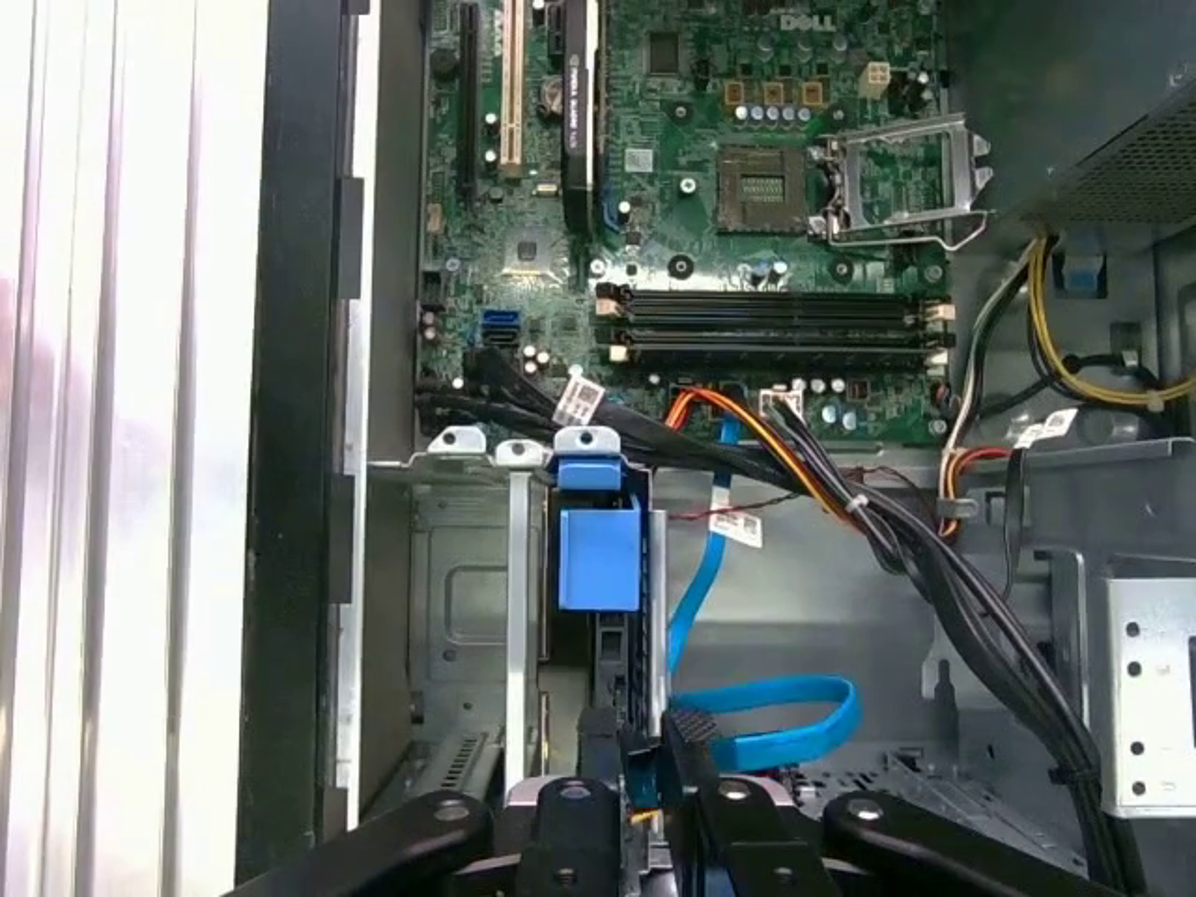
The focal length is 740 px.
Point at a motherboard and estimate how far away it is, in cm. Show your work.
Pixel: (729, 225)
Edge pixels: (425, 222), (918, 222)
Size in the image = 918 - 425 = 493 px
Physical size ~ 22.2 cm
Depth = focal length * physical size / size in the image = 740 * 22.2 / 493 = 33.3 cm
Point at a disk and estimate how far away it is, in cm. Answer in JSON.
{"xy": [604, 561], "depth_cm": 19.4}
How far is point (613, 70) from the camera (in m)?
0.351
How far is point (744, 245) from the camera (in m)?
0.344
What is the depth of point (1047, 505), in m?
0.268
